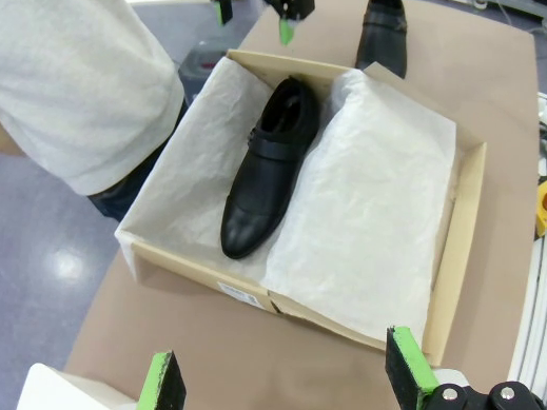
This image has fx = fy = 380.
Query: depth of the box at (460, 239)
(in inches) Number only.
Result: 18.4
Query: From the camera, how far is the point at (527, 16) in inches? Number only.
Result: 73.8
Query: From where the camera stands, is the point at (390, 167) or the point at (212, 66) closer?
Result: point at (390, 167)
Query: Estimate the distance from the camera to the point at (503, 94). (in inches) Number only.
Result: 23.5
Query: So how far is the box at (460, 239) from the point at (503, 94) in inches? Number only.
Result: 13.0
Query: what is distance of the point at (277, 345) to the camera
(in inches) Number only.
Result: 18.7
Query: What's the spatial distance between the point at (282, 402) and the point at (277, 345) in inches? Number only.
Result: 3.0
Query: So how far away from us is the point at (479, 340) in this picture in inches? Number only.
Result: 16.9
